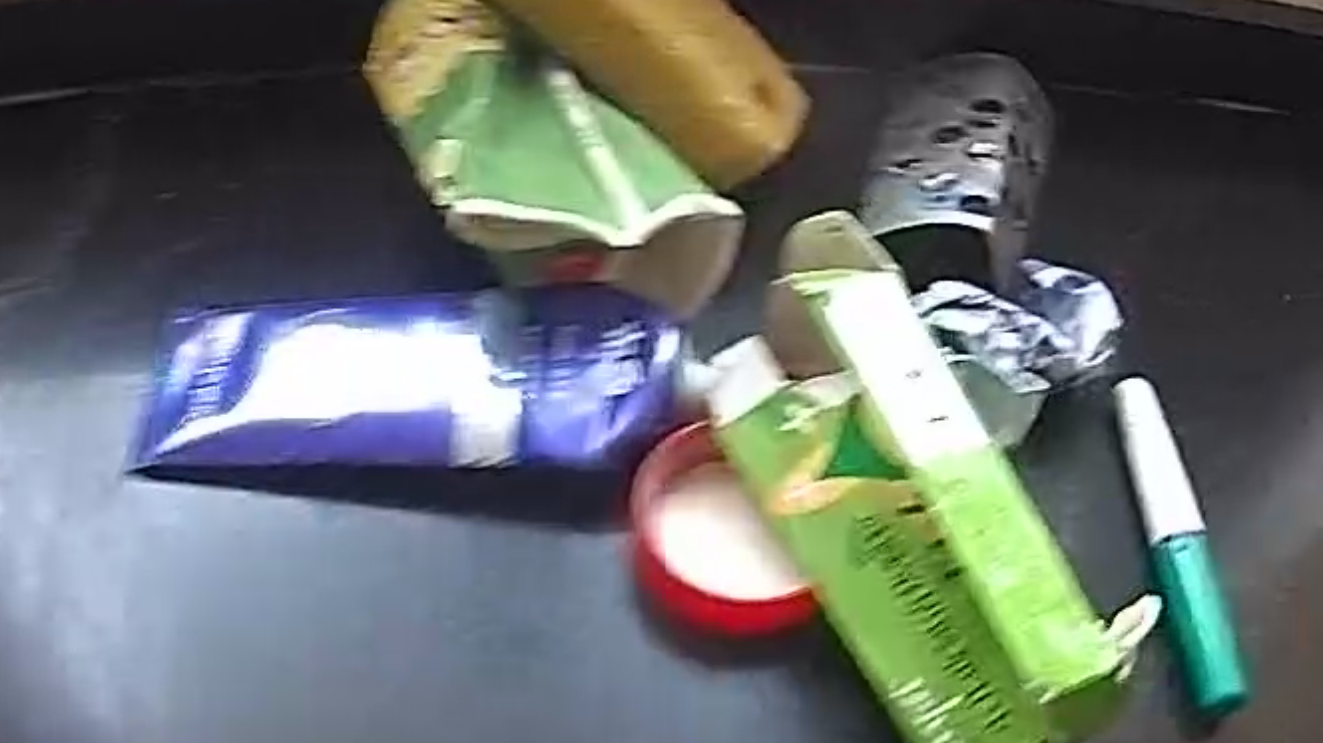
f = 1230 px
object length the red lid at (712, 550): 49 mm.
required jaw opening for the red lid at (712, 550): 33 mm.
